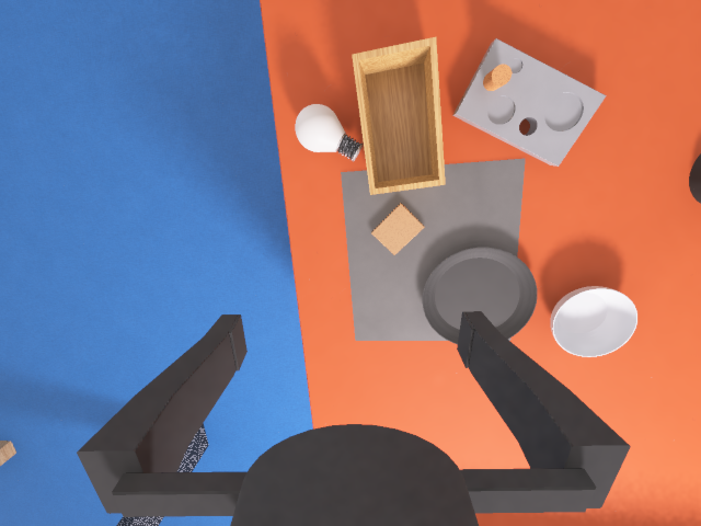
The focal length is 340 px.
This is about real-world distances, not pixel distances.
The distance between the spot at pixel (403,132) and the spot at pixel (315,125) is 114 mm.
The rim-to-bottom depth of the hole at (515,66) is 3 mm.
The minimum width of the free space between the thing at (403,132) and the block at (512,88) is 24 mm.
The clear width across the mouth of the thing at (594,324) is 101 mm.
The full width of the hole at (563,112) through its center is 41 mm.
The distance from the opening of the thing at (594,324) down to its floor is 31 mm.
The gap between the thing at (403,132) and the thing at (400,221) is 26 mm.
